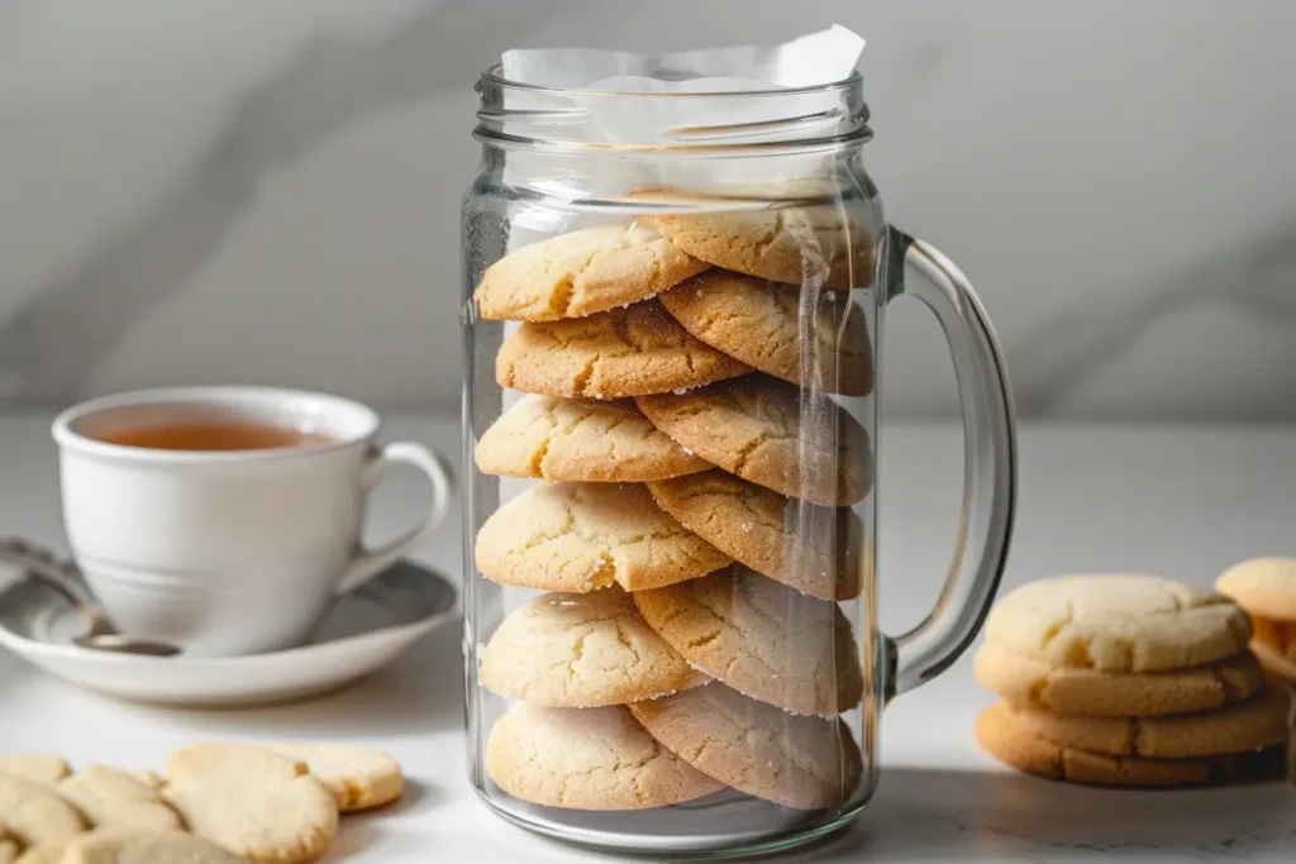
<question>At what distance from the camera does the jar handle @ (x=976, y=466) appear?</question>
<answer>60.0 centimetres</answer>
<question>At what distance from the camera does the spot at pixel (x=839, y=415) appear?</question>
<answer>58.3 centimetres</answer>
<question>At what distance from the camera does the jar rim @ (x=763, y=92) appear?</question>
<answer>55.9 centimetres</answer>
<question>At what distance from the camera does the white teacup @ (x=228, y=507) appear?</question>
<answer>67.4 centimetres</answer>
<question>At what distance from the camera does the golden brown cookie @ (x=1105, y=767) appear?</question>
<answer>62.3 centimetres</answer>
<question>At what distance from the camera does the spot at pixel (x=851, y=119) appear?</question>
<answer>58.0 centimetres</answer>
